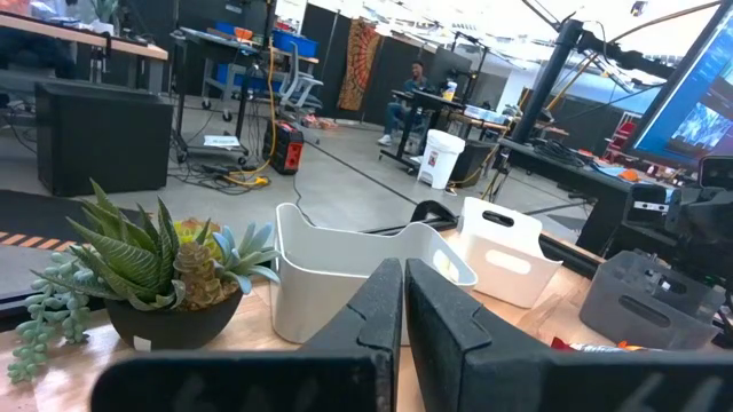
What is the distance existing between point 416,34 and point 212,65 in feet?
10.09

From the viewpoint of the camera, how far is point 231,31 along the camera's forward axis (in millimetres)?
2895

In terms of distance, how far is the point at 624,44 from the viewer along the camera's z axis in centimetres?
111.8

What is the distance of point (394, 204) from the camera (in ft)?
11.19

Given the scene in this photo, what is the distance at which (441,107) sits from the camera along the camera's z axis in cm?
441.9

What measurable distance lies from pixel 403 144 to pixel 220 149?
232.8 centimetres

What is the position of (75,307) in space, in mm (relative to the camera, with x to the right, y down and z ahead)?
(-207, 69, 258)

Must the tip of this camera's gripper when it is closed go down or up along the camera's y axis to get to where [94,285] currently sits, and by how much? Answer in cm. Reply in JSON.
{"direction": "down", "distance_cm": 3.2}

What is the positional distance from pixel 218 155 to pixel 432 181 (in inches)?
90.42

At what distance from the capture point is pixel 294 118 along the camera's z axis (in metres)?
4.18

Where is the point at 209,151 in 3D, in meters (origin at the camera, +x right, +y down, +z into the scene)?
(-1.340, -0.482, 3.081)

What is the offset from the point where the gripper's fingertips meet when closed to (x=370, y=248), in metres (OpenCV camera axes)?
(-0.009, 0.030, 0.355)

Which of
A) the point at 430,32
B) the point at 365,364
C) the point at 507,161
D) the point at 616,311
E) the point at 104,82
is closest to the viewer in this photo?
the point at 365,364

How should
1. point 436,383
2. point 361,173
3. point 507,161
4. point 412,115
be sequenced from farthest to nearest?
point 412,115, point 361,173, point 507,161, point 436,383

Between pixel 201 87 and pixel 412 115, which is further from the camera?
pixel 412 115

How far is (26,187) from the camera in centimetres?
194.5

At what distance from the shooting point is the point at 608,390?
3.6cm

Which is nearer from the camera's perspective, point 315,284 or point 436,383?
point 436,383

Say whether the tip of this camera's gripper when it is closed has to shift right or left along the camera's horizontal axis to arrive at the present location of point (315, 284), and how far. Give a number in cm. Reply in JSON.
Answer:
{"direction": "left", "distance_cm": 5.3}

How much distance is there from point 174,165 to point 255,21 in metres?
1.29

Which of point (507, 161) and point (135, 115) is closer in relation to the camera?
point (507, 161)

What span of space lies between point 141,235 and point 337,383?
0.25m

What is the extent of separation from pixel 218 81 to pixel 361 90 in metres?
2.53

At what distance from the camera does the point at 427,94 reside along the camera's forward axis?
438.4cm

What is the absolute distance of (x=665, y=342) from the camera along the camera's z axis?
441 millimetres

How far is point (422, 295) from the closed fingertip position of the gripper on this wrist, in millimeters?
28

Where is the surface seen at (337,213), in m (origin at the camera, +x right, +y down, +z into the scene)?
(-0.250, 0.031, 2.859)
